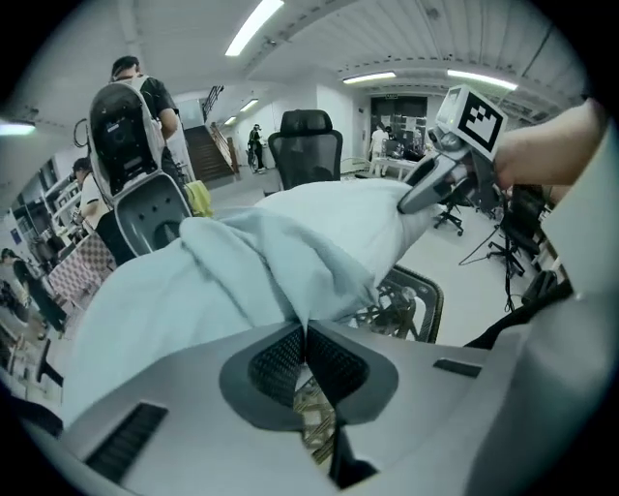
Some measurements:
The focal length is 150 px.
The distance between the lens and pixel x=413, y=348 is 5.4 centimetres.
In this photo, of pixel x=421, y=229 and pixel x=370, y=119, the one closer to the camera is pixel x=421, y=229.
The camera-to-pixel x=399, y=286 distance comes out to 28.6 centimetres.
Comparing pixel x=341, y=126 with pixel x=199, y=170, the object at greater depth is pixel x=199, y=170.
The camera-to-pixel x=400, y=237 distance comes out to 18.1 centimetres.
